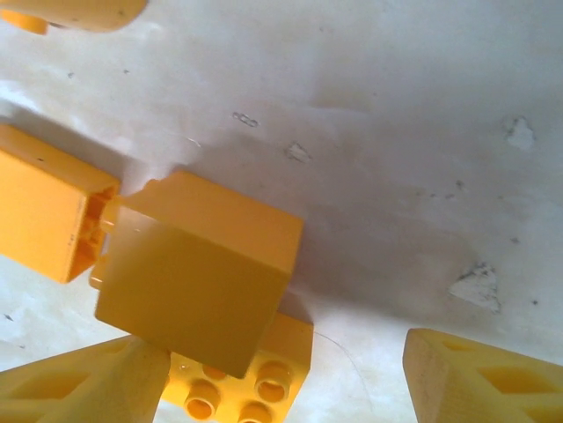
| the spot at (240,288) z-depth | 7 centimetres |
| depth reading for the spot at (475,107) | 8 centimetres |
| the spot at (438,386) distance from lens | 8 centimetres |
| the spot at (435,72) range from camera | 8 centimetres |
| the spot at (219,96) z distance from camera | 9 centimetres |
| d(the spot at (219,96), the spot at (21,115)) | 6 centimetres |
